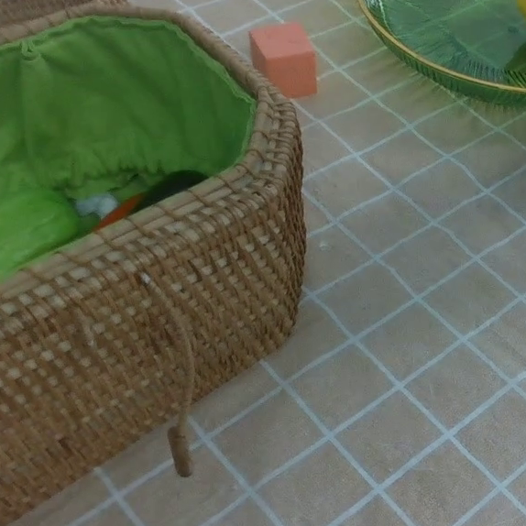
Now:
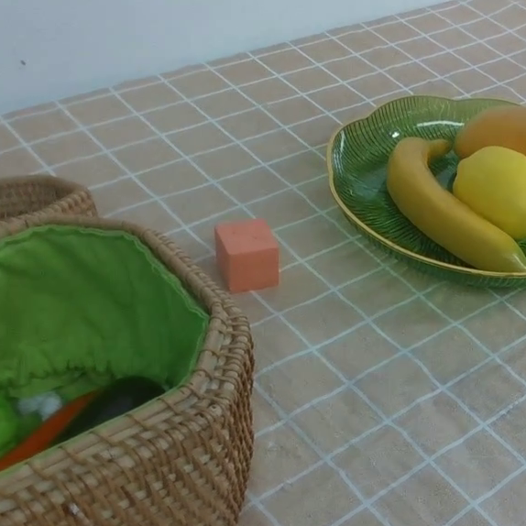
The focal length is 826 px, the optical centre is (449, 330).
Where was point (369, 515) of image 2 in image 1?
[421, 308]
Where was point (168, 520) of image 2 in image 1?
[232, 300]
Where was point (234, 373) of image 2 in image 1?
[285, 156]
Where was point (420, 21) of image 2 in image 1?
out of view
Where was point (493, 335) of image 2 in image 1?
out of view
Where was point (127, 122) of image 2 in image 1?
out of view
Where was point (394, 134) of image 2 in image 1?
out of view
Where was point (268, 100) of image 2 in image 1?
out of view
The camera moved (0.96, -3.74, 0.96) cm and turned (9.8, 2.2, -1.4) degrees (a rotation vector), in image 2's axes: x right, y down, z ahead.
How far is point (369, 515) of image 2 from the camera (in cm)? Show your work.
Same point in image 1: (421, 308)
Lens distortion: small
Without the rotation = (421, 308) rotated by (-9.8, -2.2, 1.4) degrees = (387, 449)
Parallax in y = 449 - 515 = -66 px
Pixels from centre = 449 - 330 = 119 px
Depth = (focal length · move down - pixels from centre · move ahead) / parallax = (826 · (-3.74) - 119 · 0.96) / (-66) = (-3089.24 - 114.24) / (-66) = -3203.48 / (-66) = 48.5 cm
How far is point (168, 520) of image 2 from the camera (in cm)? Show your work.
Same point in image 1: (232, 300)
Lens distortion: small
Without the rotation = (232, 300) rotated by (-9.8, -2.2, 1.4) degrees = (195, 437)
Parallax in y = 437 - 520 = -83 px
Pixels from centre = 437 - 330 = 107 px
Depth = (focal length · move down - pixels from centre · move ahead) / parallax = (826 · (-3.74) - 107 · 0.96) / (-83) = (-3089.24 - 102.72) / (-83) = -3191.96 / (-83) = 38.5 cm
